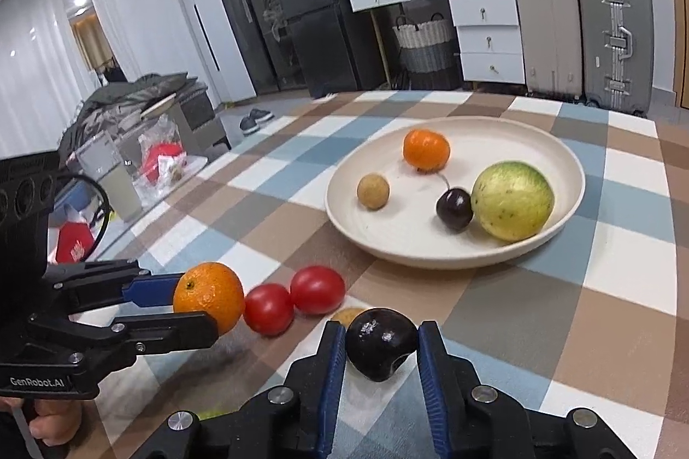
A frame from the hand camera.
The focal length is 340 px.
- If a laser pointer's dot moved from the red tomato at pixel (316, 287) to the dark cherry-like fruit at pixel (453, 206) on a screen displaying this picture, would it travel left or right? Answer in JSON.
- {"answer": "right"}
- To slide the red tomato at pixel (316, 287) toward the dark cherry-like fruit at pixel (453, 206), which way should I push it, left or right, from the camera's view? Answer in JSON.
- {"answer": "right"}
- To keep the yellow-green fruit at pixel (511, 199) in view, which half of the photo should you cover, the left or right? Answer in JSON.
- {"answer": "left"}
